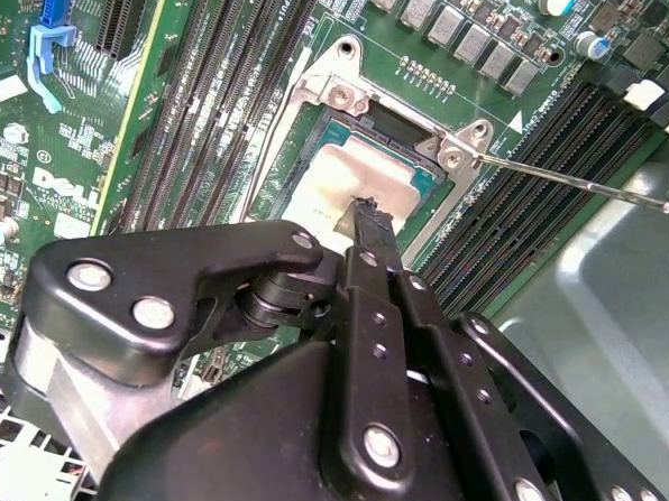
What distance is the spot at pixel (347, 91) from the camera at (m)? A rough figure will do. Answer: Roughly 0.15 meters from the viewpoint.
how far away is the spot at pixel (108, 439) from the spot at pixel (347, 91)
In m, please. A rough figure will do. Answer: My estimate is 0.12 meters.
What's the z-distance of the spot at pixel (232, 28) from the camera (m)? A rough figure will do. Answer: Roughly 0.14 meters.
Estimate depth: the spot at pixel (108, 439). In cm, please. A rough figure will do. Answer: Looks like 6 centimeters.
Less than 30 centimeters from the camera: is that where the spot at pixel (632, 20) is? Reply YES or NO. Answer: YES
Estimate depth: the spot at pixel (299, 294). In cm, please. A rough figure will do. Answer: Maybe 11 centimeters.
